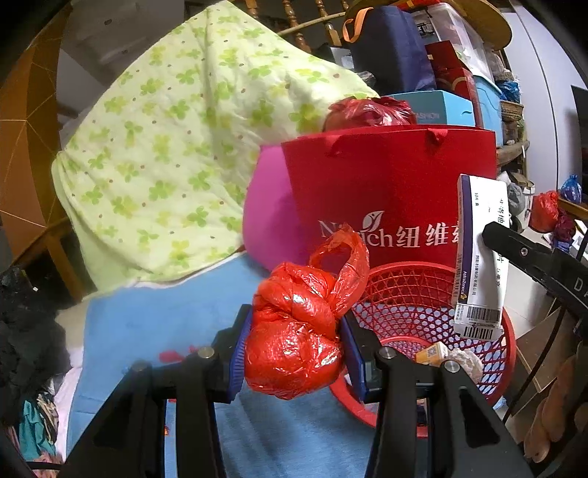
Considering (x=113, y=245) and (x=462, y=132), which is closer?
(x=462, y=132)

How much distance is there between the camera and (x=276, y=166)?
0.591 metres

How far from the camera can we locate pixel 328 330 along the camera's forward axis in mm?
102

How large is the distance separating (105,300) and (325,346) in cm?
87.3

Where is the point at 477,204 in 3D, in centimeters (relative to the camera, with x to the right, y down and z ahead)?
(14.2, -3.6, 12.7)

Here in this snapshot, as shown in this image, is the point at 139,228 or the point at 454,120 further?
the point at 139,228

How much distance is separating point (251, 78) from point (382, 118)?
53.3 centimetres

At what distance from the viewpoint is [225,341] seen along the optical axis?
0.281ft

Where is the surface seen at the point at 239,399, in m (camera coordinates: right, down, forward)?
(-0.091, 0.251, 0.317)

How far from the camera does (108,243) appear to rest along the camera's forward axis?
0.754 m

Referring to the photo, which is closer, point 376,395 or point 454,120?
point 376,395

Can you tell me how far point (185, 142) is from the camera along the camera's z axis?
88.8 cm

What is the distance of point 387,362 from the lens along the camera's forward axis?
6.8cm

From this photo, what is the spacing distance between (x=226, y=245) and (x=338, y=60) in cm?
130.4

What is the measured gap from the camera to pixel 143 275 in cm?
73.7

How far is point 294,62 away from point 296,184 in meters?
0.616

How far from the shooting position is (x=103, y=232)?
747 millimetres
